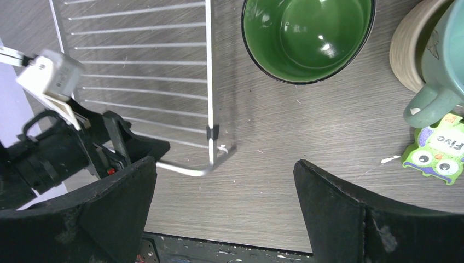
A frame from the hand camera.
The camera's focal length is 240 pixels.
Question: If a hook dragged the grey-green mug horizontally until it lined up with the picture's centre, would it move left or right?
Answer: left

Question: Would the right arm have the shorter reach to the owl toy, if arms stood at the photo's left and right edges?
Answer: yes

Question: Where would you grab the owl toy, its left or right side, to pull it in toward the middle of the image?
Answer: left

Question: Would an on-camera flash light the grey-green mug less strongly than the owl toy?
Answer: no

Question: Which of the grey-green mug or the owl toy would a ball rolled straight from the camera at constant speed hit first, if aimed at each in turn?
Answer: the grey-green mug

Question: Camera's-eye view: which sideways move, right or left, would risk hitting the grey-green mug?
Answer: right

